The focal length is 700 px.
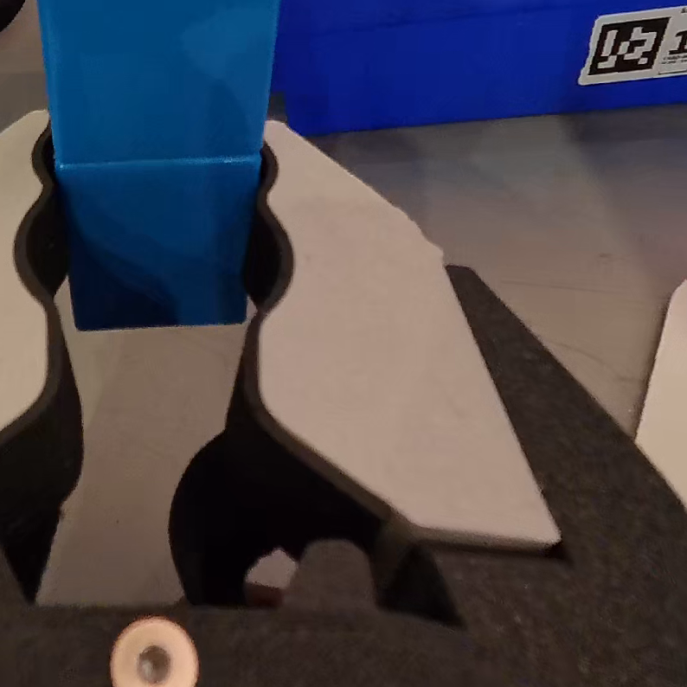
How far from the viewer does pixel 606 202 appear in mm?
270

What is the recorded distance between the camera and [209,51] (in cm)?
8.8

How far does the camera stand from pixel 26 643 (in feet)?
0.17

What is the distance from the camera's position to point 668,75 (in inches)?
11.42

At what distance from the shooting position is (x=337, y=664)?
0.06m

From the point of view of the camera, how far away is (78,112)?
9.0cm

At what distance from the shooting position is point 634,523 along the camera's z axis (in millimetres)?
77

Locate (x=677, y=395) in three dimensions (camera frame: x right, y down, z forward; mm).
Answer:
(80, 8, 218)

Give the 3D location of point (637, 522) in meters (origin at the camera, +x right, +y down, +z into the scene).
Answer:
(0.024, 0.014, 0.078)

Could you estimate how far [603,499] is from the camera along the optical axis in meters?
0.08

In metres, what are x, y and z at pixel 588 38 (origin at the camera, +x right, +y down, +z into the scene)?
(0.085, -0.113, 0.268)

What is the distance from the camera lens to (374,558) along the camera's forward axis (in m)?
0.07
